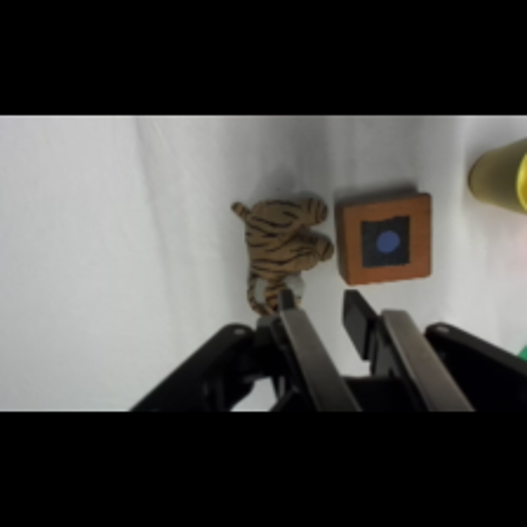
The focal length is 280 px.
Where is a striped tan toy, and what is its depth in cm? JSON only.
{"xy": [283, 250], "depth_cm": 27.7}
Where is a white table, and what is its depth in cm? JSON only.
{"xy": [118, 259], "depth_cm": 35.6}
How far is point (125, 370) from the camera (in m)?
0.398
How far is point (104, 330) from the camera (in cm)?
38.3
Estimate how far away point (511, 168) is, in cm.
24.7
